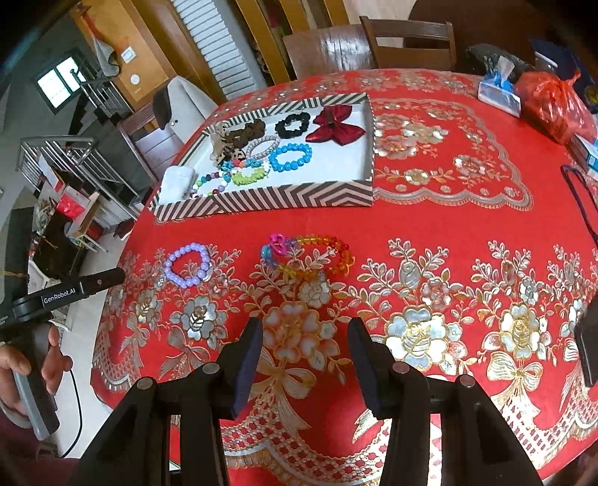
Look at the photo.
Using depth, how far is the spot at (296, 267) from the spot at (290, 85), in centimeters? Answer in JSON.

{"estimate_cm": 56.0}

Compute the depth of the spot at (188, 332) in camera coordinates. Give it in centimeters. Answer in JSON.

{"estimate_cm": 21.4}

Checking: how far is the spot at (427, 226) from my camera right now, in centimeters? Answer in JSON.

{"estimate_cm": 19.3}

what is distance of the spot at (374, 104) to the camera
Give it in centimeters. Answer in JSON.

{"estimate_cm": 32.6}

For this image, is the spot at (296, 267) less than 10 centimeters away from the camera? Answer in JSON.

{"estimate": false}

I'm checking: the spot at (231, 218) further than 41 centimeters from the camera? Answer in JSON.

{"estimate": false}

